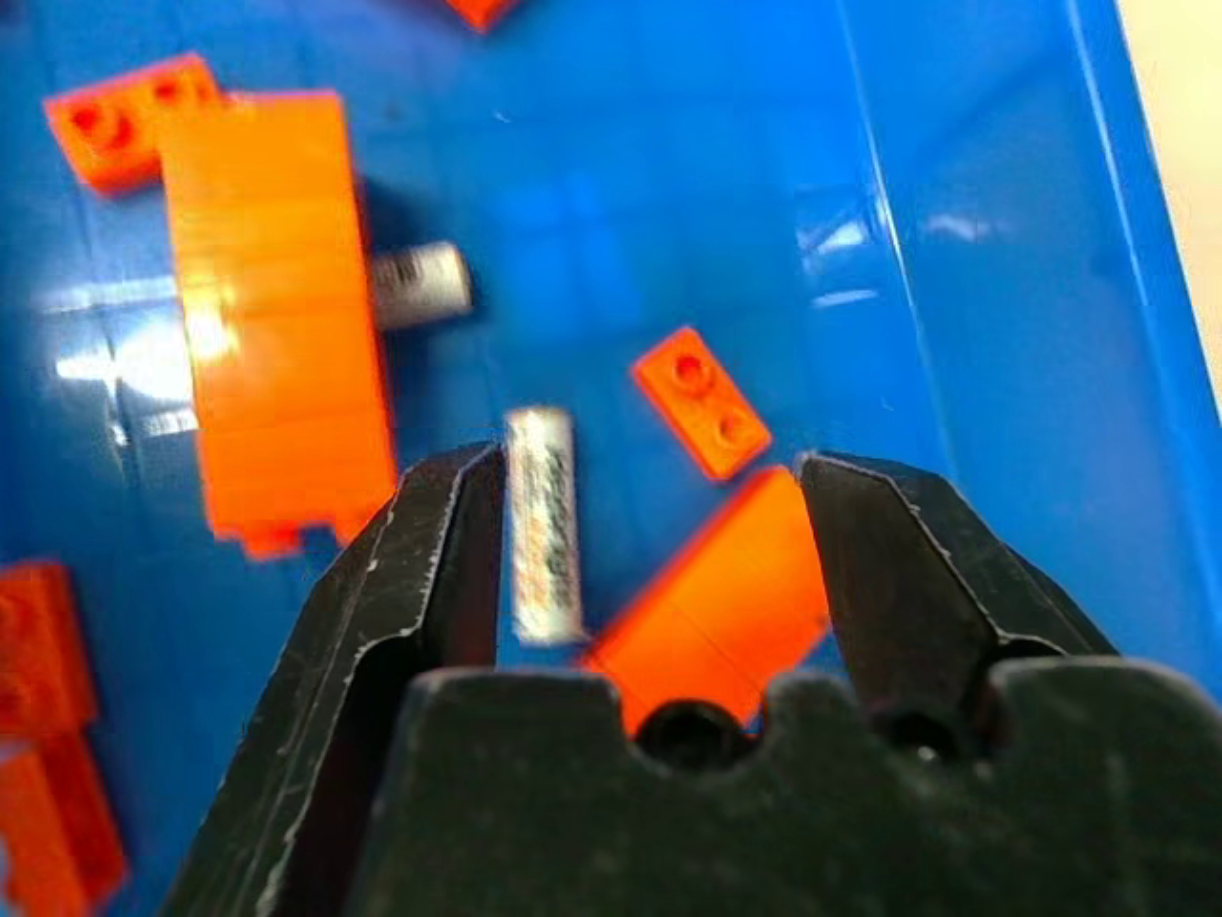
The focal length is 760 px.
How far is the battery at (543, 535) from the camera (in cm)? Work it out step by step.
Actual size ~ 4.6 cm
Edge pixels: (537, 407), (549, 645)
Apparent size = sqrt((549 - 537)**2 + (645 - 407)**2) = 238 px
Distance = focal length * actual size / apparent size = 760 * 4.6 / 238 = 14.7 cm
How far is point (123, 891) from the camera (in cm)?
13.4
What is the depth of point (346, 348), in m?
0.126
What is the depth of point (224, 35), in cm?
15.4
